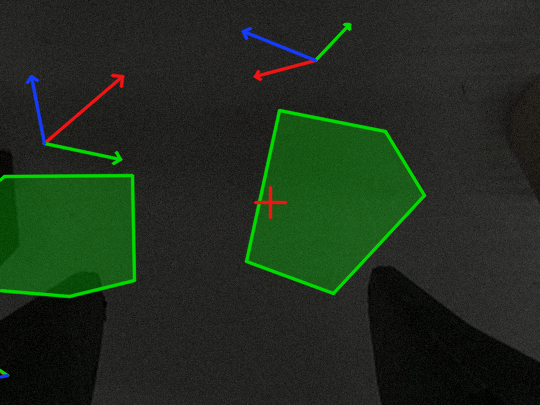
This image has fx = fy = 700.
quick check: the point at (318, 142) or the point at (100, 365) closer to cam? point at (318, 142)
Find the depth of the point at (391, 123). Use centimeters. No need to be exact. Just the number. 17
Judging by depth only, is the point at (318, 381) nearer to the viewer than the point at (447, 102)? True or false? false
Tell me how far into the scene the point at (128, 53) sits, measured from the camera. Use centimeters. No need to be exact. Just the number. 17
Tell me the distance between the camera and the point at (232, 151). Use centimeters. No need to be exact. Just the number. 17
